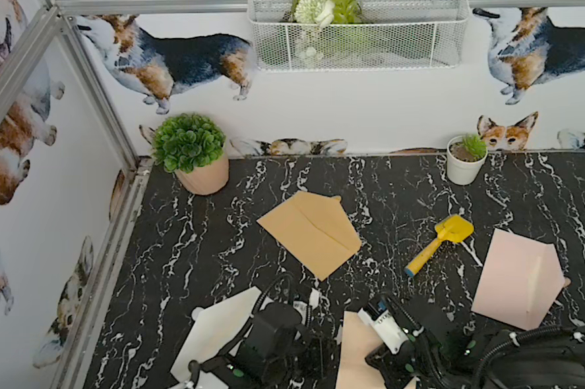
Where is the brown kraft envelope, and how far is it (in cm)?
(317, 228), 109.1 cm
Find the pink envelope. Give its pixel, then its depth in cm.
(523, 280), 100.8 cm
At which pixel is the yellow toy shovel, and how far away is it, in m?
(455, 229), 1.089 m
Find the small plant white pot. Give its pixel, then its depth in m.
(466, 151), 1.125 m
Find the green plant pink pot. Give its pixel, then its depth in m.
(191, 148), 1.038 m
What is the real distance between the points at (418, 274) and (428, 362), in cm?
32.2
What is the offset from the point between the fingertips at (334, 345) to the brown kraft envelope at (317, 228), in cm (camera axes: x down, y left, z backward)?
-19.4, 4.3, -22.1
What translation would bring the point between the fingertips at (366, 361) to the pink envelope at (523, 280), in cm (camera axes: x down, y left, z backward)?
-12.6, -32.6, -12.0
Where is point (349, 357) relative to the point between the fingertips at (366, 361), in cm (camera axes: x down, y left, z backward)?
-0.5, 3.1, -0.4
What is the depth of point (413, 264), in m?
1.03
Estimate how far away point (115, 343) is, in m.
0.93
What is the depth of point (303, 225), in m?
1.10
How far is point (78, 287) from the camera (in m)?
1.03
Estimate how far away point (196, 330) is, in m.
0.92
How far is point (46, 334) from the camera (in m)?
0.92
